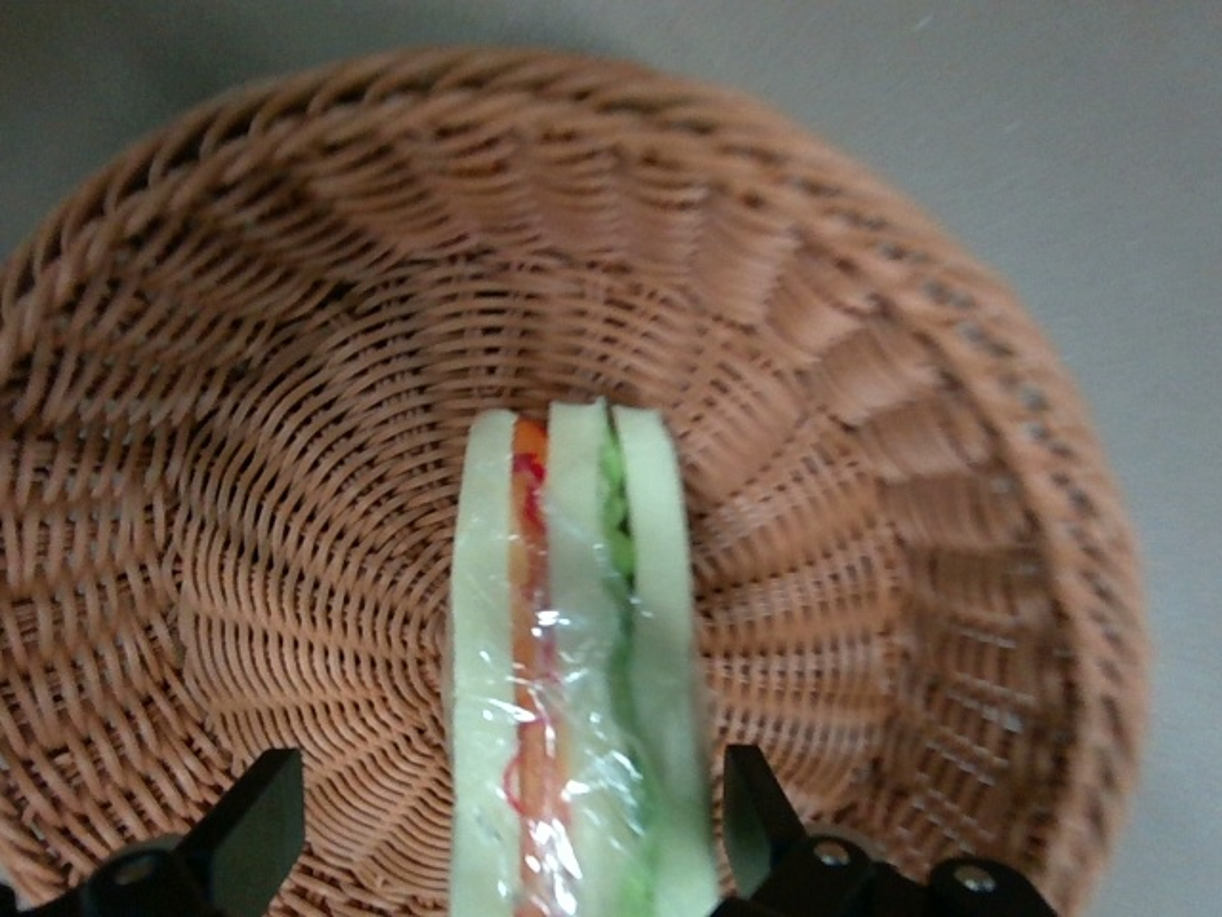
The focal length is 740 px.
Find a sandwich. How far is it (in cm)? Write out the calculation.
Location: (579, 759)
Opposite edges: (449, 660), (693, 658)
Span in the image = sqrt((693 - 449)^2 + (660 - 658)^2) = 244 px
Actual span: about 5.2 cm
Distance = focal length * actual span / span in the image = 740 * 5.2 / 244 = 15.8 cm
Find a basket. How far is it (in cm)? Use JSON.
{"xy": [264, 323], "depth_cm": 18.6}
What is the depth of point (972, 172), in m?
0.18
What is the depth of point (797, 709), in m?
0.20
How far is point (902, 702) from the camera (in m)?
0.20
